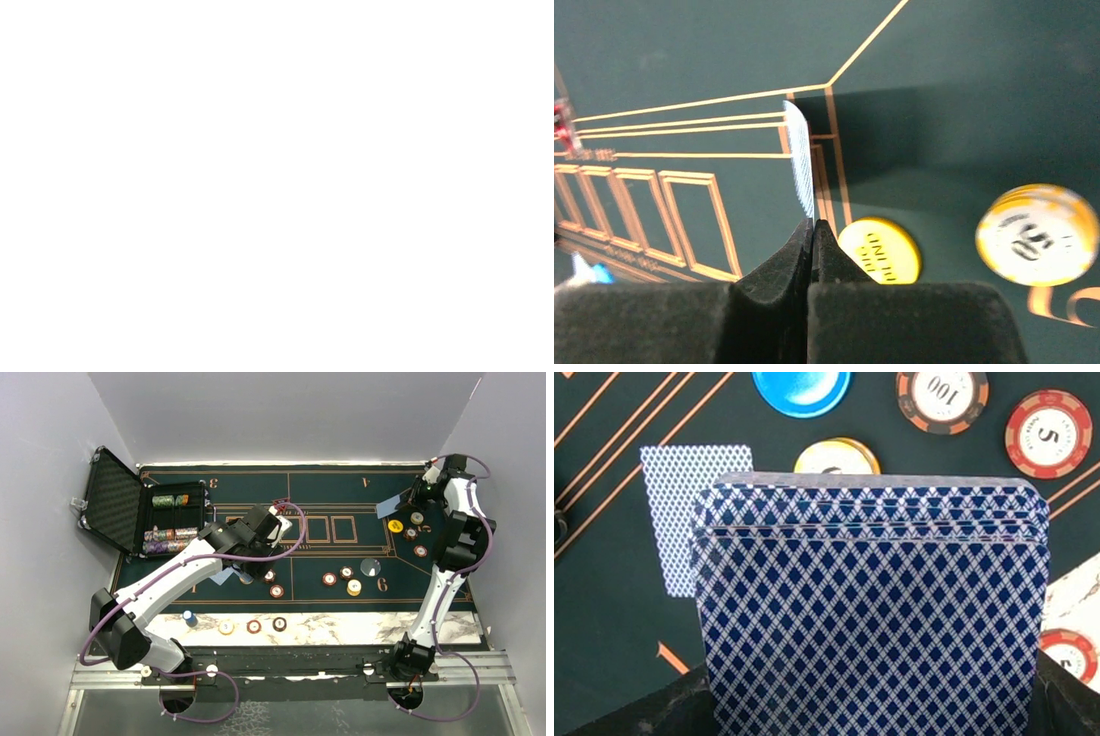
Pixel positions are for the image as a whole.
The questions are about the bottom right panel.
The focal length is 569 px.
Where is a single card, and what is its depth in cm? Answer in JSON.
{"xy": [673, 515], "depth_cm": 31.7}
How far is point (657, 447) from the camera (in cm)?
30.4
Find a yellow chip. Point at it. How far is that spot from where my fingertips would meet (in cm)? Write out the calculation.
Where the fingertips would meet: at (882, 652), depth ≈ 14.9 cm
Yellow chip: at (837, 457), depth ≈ 27.9 cm
Ahead = object depth - fingertip depth = 27.9 - 14.9 = 13.0 cm
Right of the fingertips ≈ -2.9 cm
Down from the fingertips ≈ -7.9 cm
Distance = sqrt(ahead^2 + right^2 + down^2) = sqrt(13.0^2 + (-2.9)^2 + (-7.9)^2) = 15.5 cm
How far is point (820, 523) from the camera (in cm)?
10.1
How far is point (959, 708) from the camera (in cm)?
11.1
